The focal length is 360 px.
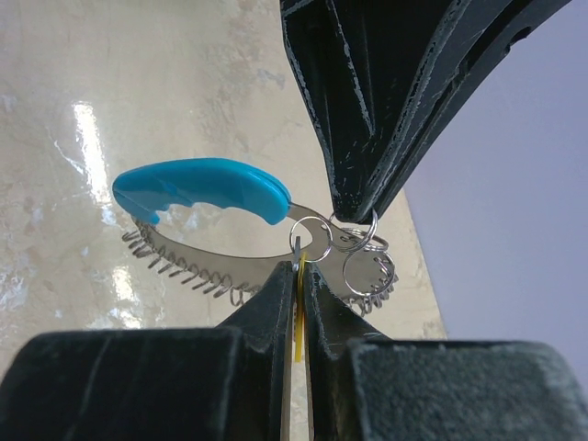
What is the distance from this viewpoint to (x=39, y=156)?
0.40 m

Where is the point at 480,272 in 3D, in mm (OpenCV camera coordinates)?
(334, 86, 668)

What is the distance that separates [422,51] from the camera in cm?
10.5

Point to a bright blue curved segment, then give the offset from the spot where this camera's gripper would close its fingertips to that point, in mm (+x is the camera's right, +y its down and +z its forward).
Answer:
[203, 188], offset (-38, -33, -4)

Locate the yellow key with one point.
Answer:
[300,313]

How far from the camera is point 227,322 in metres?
0.09

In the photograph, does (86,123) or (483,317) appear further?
(483,317)

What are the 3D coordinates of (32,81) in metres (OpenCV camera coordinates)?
(-0.310, -0.167, 0.411)

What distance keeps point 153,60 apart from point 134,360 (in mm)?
563

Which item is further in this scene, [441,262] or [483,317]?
[441,262]

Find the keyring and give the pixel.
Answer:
(312, 239)

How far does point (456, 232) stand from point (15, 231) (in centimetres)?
67.8

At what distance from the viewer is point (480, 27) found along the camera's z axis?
0.319 feet

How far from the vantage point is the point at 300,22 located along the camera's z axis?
12.7cm

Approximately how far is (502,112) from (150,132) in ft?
1.81

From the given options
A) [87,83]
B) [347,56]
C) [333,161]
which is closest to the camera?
[347,56]

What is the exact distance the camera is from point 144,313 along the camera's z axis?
428 millimetres

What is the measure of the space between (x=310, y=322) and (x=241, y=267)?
9.2 centimetres

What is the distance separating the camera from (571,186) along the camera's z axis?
539 millimetres

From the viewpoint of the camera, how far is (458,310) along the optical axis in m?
0.71
